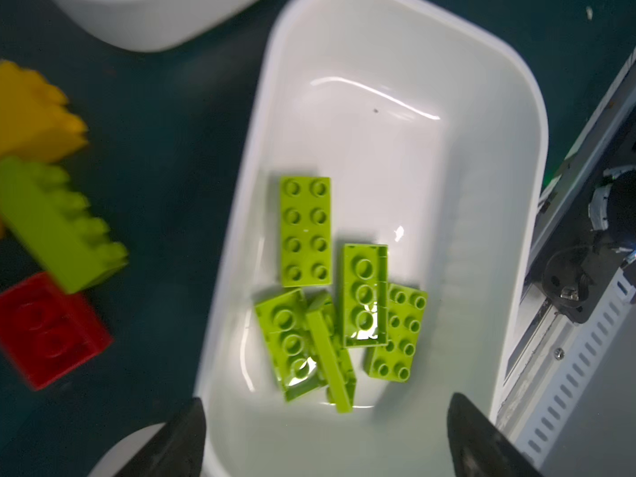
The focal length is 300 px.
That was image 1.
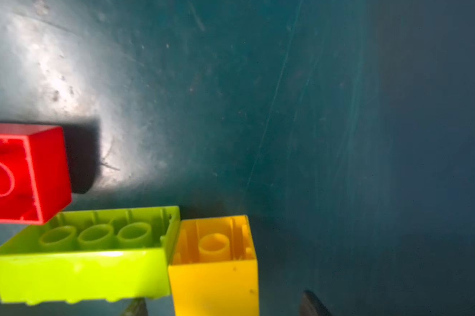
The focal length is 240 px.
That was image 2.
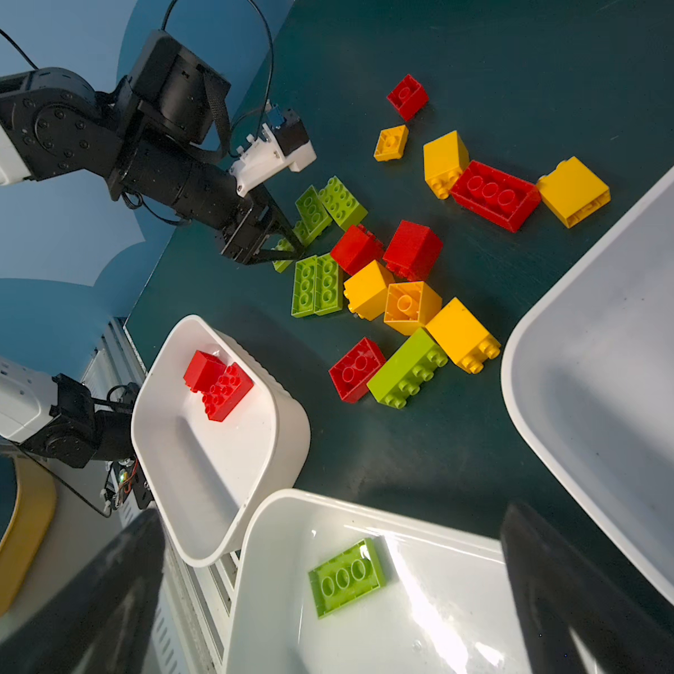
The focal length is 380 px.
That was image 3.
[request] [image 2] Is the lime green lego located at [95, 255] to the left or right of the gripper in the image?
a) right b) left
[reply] b
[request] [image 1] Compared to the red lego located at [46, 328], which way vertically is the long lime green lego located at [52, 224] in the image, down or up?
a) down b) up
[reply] b
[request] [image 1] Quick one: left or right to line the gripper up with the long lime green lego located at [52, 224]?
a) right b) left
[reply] b
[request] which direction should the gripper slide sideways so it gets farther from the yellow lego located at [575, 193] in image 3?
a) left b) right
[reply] a
